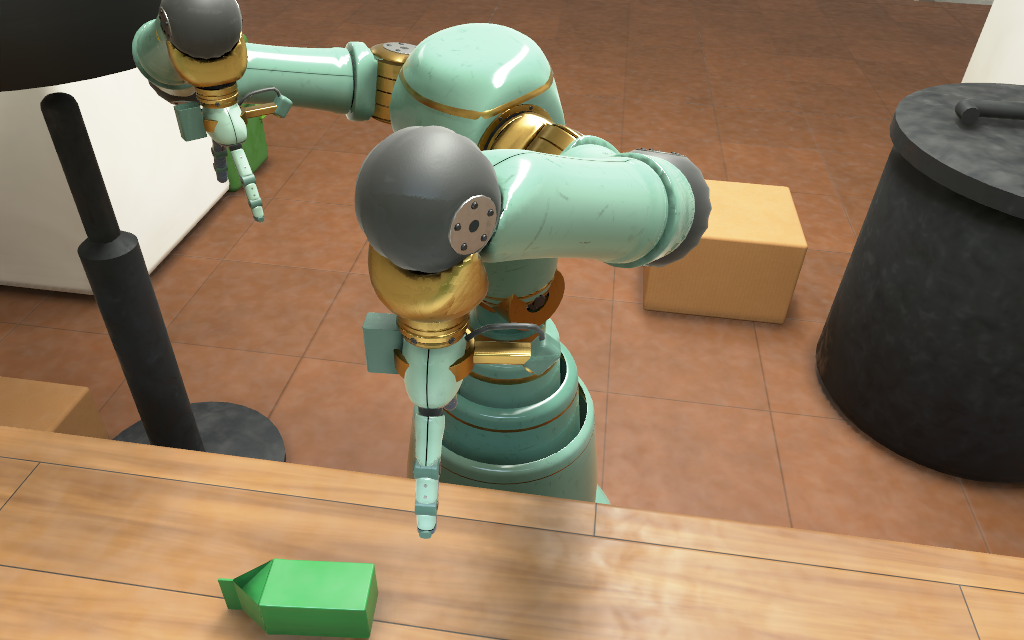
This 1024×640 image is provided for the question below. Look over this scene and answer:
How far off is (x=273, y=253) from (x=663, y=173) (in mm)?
2212

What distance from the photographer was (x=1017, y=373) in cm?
158.8

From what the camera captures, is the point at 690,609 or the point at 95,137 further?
the point at 95,137

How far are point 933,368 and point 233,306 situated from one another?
6.113 feet

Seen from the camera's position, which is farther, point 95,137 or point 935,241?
point 95,137

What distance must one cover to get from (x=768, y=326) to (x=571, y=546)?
5.366 ft

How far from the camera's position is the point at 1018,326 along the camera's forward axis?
1534 mm

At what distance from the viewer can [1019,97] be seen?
70.09 inches

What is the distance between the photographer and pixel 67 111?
1.19m

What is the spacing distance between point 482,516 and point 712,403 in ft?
4.24

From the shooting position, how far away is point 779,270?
2.14 metres

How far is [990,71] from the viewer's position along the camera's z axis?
3.10m

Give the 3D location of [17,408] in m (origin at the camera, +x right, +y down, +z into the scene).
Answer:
(-1.058, 0.189, 1.618)

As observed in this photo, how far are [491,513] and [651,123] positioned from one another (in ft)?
9.52

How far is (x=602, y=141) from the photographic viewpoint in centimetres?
74.3

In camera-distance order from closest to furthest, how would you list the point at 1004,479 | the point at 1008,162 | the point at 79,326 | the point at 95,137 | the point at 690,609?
the point at 690,609 < the point at 1008,162 < the point at 1004,479 < the point at 95,137 < the point at 79,326

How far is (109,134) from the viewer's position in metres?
2.06

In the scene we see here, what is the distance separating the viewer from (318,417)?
1.90m

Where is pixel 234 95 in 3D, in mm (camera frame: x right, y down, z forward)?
(-259, -209, 705)

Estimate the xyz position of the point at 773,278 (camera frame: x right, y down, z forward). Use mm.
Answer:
(747, -119, 2161)

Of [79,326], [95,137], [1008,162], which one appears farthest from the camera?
[79,326]

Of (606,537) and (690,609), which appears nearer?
(690,609)

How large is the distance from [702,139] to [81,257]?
2.62 metres
